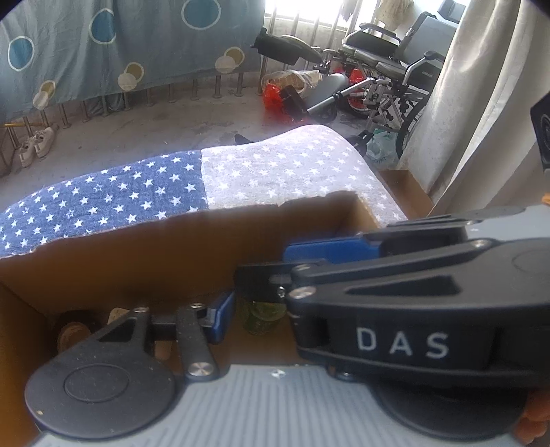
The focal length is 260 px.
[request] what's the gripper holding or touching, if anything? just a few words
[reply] maybe something greenish near the fingertips, can't tell if it's held
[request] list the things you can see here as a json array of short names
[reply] ["black gripper", "brown open box", "star-patterned cloth", "wheelchair", "blue hanging sheet with circles", "pale curtain", "red object on the floor", "pair of shoes"]
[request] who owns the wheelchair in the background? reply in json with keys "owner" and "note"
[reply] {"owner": null, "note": "can't tell who owns it from a photo"}
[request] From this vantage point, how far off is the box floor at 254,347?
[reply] 20.8 cm
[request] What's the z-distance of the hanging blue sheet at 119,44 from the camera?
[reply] 90.5 cm
